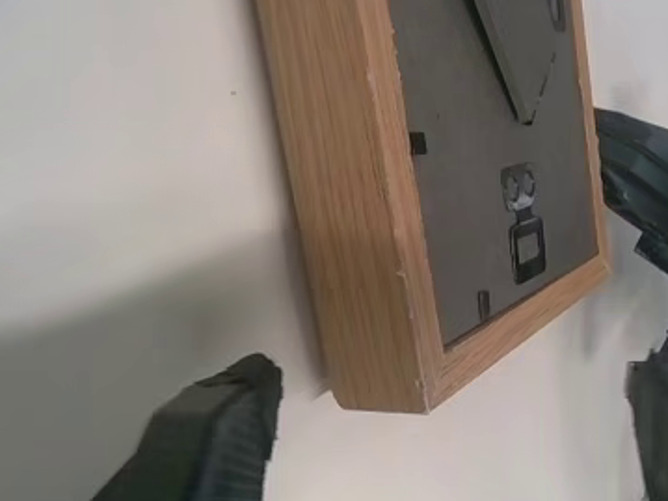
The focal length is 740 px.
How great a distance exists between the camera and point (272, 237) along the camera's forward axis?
147 millimetres

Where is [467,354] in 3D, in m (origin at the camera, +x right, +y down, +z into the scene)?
(0.028, 0.022, 0.151)

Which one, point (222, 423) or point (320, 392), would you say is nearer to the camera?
point (222, 423)

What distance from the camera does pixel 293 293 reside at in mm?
152

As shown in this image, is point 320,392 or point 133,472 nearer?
point 133,472

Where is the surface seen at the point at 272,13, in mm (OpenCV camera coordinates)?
(-11, -43, 141)

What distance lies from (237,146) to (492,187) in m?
0.060

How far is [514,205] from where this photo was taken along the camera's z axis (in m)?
0.177

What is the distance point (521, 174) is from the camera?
183 millimetres

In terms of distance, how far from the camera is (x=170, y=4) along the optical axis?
4.98 inches

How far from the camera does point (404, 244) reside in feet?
0.433

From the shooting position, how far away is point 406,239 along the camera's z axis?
5.22 inches

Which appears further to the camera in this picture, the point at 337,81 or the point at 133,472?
the point at 337,81

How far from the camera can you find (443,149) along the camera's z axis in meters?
0.146

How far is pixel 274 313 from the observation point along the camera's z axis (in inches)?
5.78

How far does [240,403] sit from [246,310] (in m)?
0.057

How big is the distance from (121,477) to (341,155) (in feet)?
0.249

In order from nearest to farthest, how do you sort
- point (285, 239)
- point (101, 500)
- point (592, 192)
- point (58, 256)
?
1. point (101, 500)
2. point (58, 256)
3. point (285, 239)
4. point (592, 192)

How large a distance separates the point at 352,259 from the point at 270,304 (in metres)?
0.021

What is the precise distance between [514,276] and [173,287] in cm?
8.6

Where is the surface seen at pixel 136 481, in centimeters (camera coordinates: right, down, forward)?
(-1.9, 2.2, 6.9)

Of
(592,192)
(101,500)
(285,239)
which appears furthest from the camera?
(592,192)
